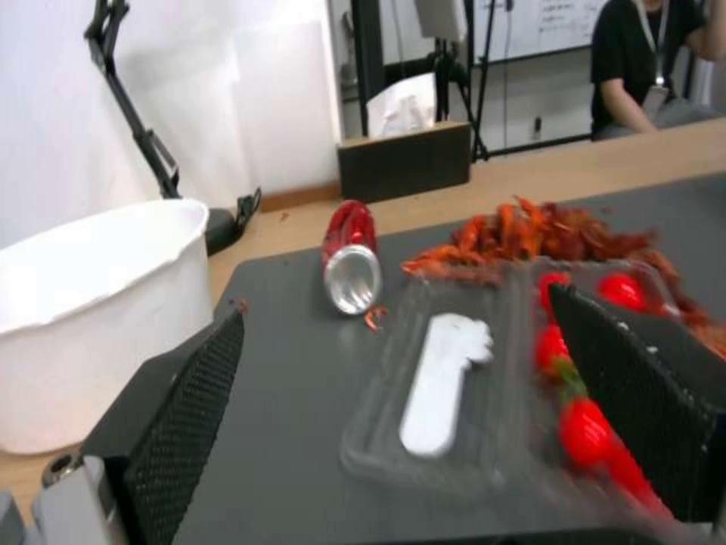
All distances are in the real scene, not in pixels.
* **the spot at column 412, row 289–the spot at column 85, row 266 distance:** 36.4cm
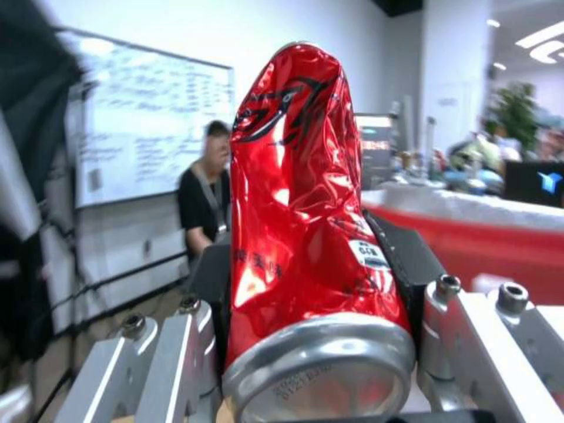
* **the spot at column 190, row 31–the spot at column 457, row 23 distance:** 412.4cm
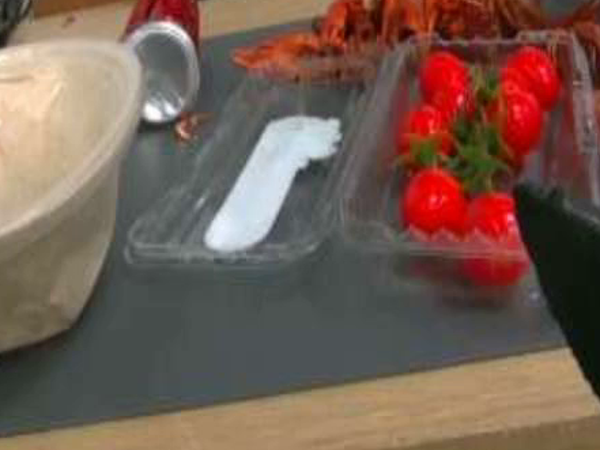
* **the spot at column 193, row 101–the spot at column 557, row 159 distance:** 22.6cm
